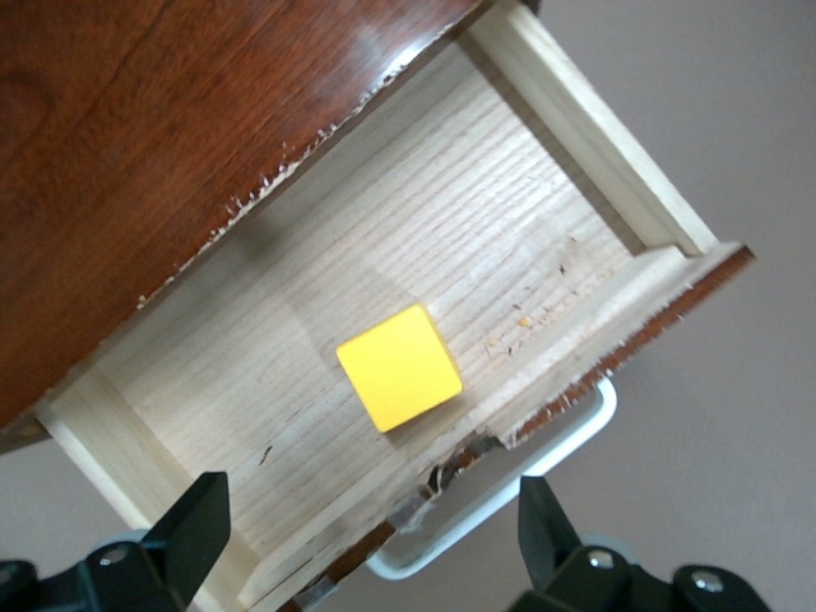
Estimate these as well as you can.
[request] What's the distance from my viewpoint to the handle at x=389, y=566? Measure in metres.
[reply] 0.267 m
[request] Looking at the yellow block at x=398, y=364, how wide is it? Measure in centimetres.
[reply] 4.9 cm
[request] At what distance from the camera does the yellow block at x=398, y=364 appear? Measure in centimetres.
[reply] 24.6 cm
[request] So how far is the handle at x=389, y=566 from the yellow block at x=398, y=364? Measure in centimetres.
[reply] 11.5 cm
